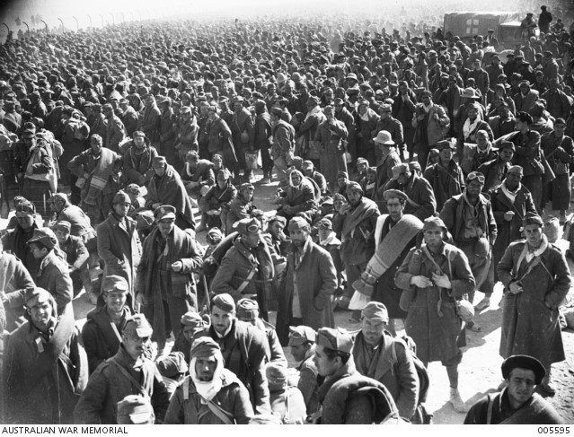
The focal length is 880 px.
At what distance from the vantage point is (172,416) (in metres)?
5.18

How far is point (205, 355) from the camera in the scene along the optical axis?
5.13m

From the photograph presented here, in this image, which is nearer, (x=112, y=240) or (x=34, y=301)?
(x=34, y=301)

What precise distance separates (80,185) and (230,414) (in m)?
8.34

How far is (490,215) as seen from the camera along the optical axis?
938 centimetres

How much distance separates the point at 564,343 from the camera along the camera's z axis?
8.97 metres

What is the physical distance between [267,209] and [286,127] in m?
1.43

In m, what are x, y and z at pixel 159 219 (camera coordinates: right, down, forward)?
(-1.22, 0.01, 8.45)

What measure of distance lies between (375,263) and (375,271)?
8 centimetres

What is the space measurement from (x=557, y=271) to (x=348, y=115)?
8.12 metres

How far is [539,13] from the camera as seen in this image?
2359 cm

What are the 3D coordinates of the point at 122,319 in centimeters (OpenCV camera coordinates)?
(-125, 77, 671)

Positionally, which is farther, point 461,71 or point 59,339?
point 461,71

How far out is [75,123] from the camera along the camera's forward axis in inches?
599

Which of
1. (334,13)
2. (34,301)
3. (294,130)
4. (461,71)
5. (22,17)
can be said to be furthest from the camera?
(334,13)

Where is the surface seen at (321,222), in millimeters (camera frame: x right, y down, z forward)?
(360, 38, 9336)

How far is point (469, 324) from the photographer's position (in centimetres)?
935

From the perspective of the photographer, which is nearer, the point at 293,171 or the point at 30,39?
the point at 293,171

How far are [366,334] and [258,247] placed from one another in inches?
97.2

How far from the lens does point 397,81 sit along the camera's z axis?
19469 mm

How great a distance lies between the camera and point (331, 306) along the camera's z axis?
8.26 meters

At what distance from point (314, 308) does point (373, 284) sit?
0.68m

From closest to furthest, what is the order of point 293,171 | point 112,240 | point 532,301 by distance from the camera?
1. point 532,301
2. point 112,240
3. point 293,171
